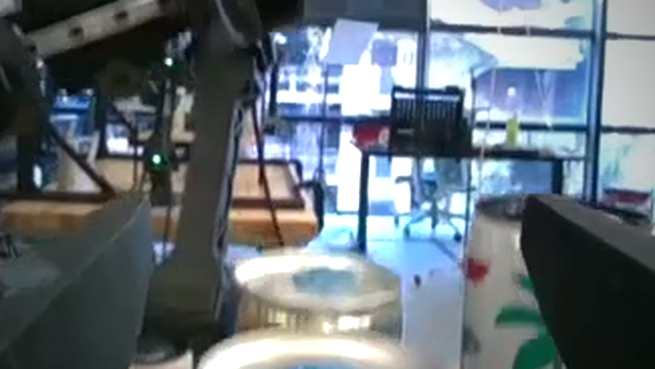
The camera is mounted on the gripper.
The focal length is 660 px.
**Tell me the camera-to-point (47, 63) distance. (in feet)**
Its depth is about 0.9 ft.

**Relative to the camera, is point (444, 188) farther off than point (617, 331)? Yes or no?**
yes

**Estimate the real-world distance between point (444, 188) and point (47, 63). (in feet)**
Roughly 12.1 ft.

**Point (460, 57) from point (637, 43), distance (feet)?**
Best guess: 3.5 ft.

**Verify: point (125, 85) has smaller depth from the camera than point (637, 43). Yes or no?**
yes

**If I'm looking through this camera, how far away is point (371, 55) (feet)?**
Somewhere near 13.5 ft.

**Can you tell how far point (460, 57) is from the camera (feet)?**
It's 13.7 ft away.

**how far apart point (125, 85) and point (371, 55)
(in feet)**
They're about 12.9 ft apart.

